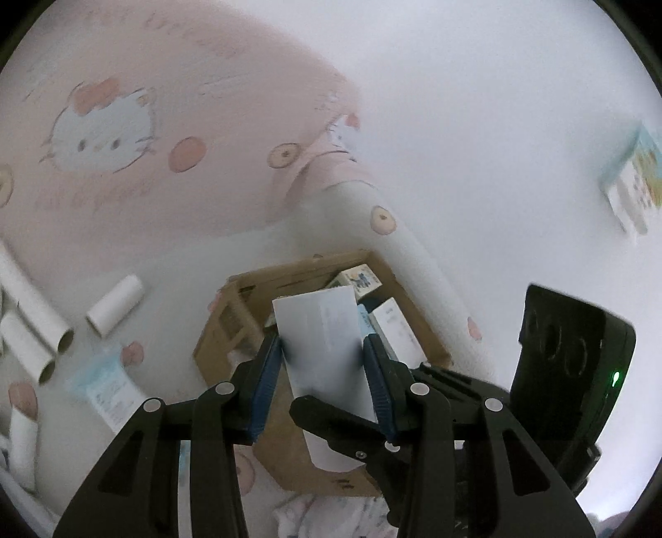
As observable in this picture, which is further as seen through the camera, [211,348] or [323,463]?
[211,348]

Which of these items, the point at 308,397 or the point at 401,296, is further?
the point at 401,296

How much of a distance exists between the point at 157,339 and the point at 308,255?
339mm

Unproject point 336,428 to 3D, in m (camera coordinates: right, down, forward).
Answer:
(0.004, 0.066, 0.095)

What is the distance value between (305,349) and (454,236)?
47.2 cm

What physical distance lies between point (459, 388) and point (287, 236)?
1.534ft

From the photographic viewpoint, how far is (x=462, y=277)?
1.544 feet

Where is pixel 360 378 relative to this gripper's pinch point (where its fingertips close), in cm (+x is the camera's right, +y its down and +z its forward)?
(1.7, 1.6, -1.3)

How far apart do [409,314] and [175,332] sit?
377 mm

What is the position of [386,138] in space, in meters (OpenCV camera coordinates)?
(0.138, -0.315, 0.514)

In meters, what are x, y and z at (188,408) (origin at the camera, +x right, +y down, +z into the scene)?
(-0.048, 0.047, 0.069)

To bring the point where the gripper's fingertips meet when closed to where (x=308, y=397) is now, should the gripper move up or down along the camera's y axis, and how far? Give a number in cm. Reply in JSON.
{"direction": "down", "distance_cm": 2.2}

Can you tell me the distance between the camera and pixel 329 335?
115mm

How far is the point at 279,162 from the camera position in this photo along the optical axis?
0.494 metres

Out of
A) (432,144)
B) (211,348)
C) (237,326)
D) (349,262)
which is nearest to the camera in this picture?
(237,326)

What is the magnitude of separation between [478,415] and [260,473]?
0.331 metres

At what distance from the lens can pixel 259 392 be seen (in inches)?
3.18

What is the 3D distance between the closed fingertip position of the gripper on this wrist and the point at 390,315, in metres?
0.284

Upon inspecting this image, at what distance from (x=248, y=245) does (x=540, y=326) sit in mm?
509

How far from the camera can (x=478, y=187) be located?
1.460ft

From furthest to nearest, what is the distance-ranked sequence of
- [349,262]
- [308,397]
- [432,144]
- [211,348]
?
[432,144]
[349,262]
[211,348]
[308,397]

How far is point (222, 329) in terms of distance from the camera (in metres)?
0.237

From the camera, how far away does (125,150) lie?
25.0 cm

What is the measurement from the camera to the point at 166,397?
254 mm

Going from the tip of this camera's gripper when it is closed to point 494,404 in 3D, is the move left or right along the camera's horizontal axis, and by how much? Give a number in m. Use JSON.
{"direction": "right", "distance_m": 0.058}

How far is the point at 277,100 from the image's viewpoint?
384 millimetres

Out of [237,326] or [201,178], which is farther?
[201,178]
